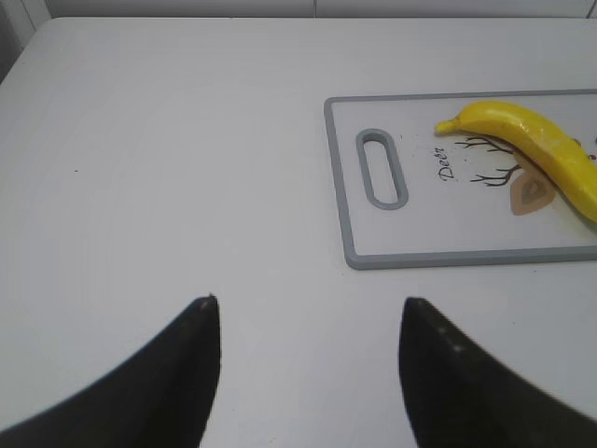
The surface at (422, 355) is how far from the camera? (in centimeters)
10.0 centimeters
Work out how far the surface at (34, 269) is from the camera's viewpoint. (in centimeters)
39.3 centimeters
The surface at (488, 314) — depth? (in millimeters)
370 millimeters
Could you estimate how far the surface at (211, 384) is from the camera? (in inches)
4.4 inches
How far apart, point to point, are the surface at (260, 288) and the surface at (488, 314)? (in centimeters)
18.5 centimeters
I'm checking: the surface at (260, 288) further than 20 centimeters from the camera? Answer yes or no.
yes
